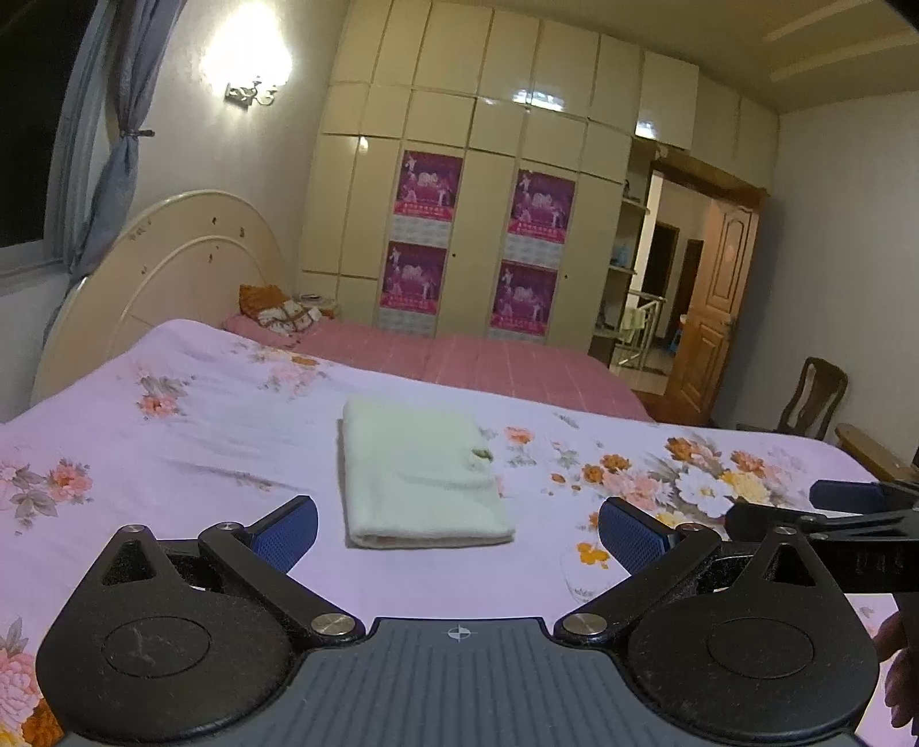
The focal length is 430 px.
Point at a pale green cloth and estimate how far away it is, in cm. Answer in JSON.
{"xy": [423, 472], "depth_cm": 52.3}
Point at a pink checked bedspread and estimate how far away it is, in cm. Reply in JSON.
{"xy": [477, 368], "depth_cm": 192.2}
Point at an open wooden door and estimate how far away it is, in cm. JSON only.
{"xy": [715, 311], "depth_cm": 314.9}
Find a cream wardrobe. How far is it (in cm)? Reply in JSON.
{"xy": [489, 115], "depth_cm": 244.7}
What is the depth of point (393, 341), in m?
2.293
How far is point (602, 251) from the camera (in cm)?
282.7
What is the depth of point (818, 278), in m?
2.156
